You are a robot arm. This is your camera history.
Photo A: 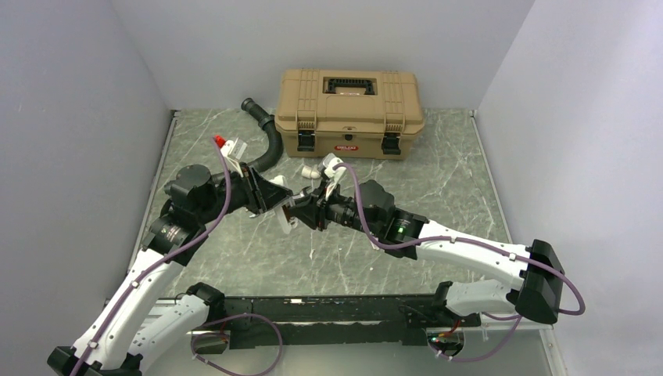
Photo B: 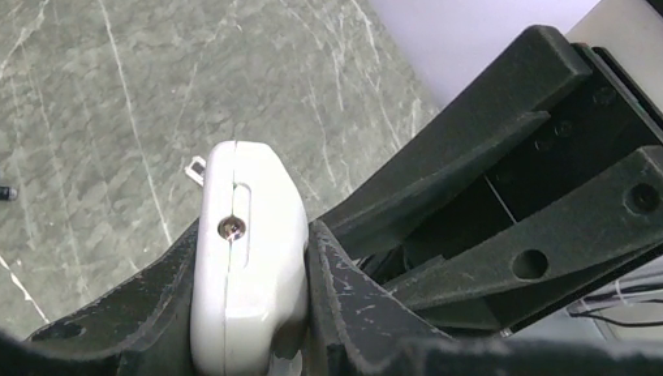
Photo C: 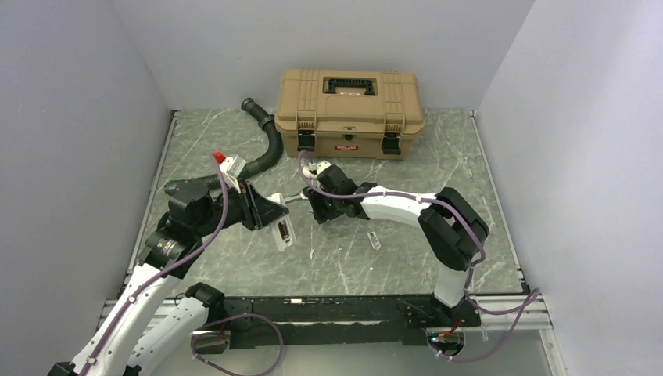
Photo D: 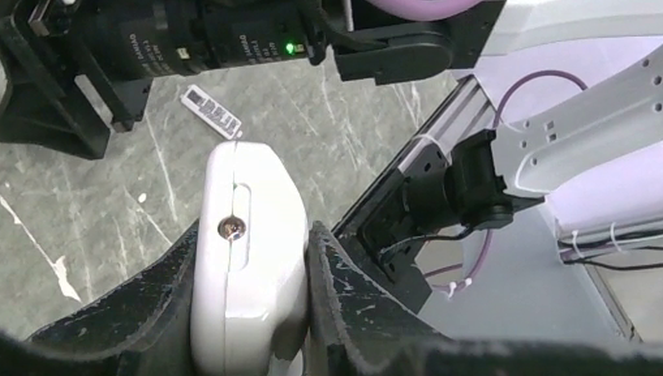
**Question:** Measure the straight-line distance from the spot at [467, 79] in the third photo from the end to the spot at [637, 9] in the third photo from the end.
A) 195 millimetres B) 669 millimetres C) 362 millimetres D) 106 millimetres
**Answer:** B

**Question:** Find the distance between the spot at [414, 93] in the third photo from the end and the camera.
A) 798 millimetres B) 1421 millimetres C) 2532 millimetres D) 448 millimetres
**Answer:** A

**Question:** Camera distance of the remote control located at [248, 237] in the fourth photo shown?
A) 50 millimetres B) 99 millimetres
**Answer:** B

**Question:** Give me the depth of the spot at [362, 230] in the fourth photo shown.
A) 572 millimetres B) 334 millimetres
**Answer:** A

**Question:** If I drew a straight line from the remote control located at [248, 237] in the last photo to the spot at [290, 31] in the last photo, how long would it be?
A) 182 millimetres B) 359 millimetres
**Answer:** A

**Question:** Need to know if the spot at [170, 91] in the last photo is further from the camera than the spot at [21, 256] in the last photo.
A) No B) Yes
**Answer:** B

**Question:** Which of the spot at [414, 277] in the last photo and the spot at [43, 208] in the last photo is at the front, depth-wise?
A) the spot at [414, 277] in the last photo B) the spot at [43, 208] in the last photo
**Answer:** B

